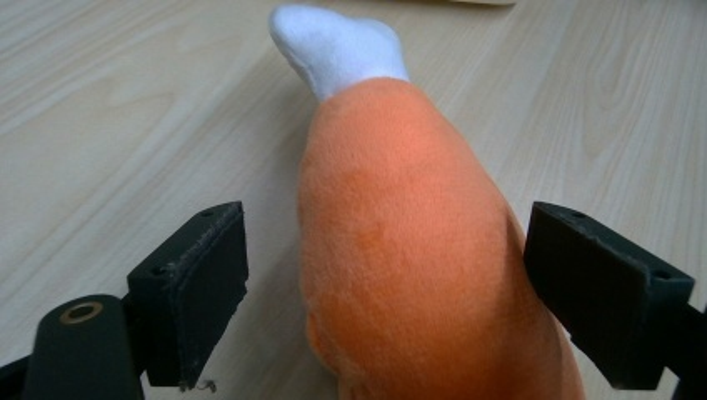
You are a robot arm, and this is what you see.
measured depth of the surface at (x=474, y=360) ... 72 millimetres.
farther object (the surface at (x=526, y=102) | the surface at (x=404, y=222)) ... The surface at (x=526, y=102).
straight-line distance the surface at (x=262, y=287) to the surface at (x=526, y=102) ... 156 millimetres.
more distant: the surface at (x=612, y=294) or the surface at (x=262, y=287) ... The surface at (x=262, y=287).
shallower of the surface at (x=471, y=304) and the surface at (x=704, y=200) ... The surface at (x=471, y=304).
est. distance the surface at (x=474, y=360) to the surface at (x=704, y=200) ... 194 millimetres.
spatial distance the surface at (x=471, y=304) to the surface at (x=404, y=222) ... 22 millimetres.
